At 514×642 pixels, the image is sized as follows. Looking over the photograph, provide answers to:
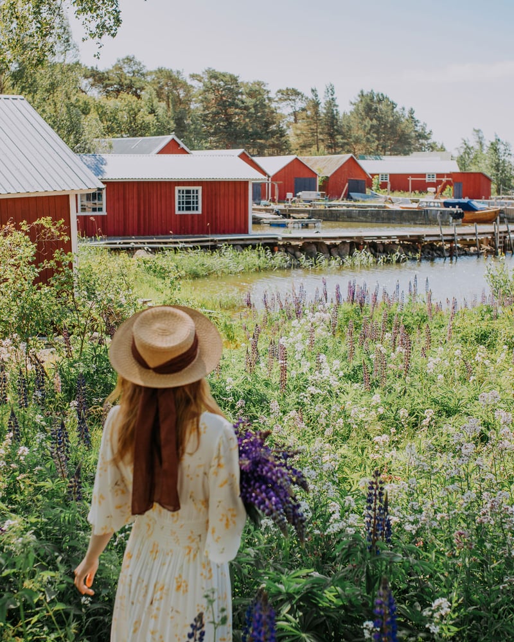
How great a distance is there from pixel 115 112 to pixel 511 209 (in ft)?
102

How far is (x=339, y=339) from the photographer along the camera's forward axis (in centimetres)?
1123

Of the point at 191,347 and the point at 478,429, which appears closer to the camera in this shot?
the point at 191,347

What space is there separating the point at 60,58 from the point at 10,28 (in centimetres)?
2477

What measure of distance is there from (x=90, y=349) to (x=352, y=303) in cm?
584

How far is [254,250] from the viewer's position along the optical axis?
3081 centimetres

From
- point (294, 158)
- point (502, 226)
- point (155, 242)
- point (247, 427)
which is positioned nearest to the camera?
point (247, 427)

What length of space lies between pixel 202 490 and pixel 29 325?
6508mm

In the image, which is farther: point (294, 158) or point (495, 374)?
point (294, 158)

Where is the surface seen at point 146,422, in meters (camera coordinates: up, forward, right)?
(-0.41, 2.85, -0.44)

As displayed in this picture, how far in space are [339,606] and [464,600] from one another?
69 cm

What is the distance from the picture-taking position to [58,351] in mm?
8812

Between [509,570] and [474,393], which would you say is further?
[474,393]

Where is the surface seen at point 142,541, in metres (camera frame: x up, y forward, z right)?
(-0.93, 3.00, -0.48)

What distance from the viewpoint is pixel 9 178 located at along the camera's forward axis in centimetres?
1427

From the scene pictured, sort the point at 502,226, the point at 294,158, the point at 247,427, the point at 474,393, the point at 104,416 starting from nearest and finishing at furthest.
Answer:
the point at 247,427 < the point at 104,416 < the point at 474,393 < the point at 502,226 < the point at 294,158

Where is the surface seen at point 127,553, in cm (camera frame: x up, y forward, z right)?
(-99, 303, -55)

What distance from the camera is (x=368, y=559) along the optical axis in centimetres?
350

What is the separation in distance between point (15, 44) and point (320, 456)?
47.0ft

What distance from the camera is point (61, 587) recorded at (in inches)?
138

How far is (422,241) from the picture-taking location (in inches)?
1443

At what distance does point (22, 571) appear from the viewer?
353 centimetres

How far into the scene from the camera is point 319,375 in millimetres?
7656
